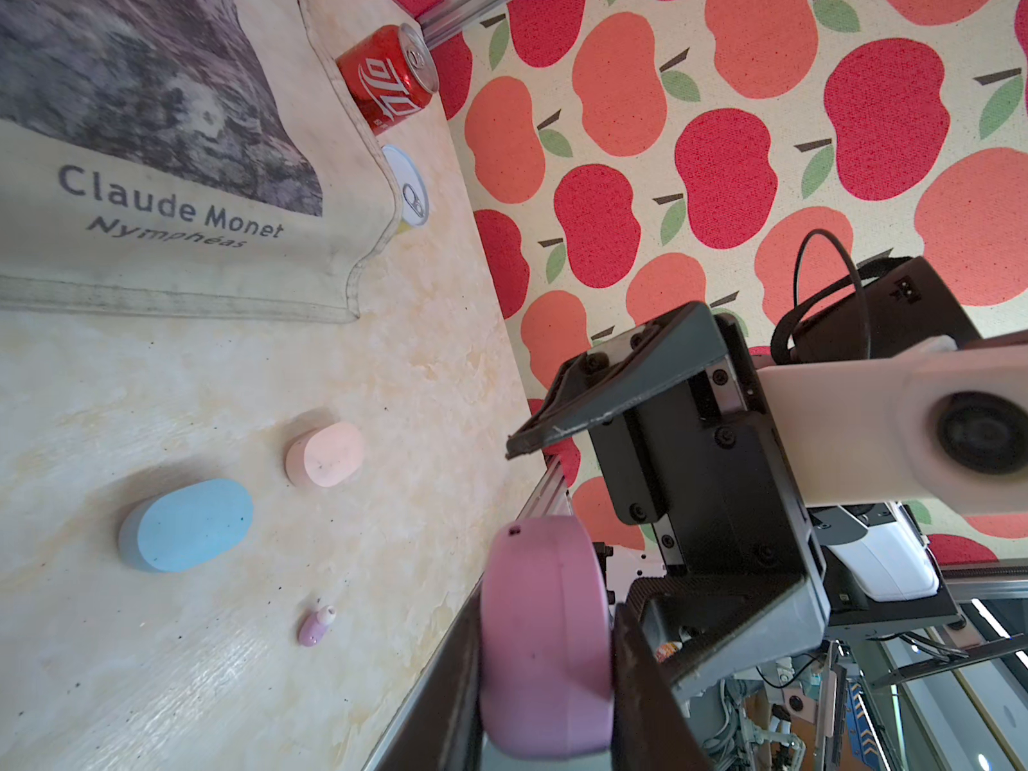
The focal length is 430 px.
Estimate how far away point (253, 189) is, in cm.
25.7
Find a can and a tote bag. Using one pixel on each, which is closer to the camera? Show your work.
Can: at (389, 72), depth ≈ 38.2 cm
Tote bag: at (135, 280), depth ≈ 24.6 cm
Comparison: 24.6 < 38.2
Answer: tote bag
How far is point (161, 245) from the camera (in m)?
0.233
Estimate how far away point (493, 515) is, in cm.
57.9
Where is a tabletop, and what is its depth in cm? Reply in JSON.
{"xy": [70, 667], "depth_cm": 20.2}
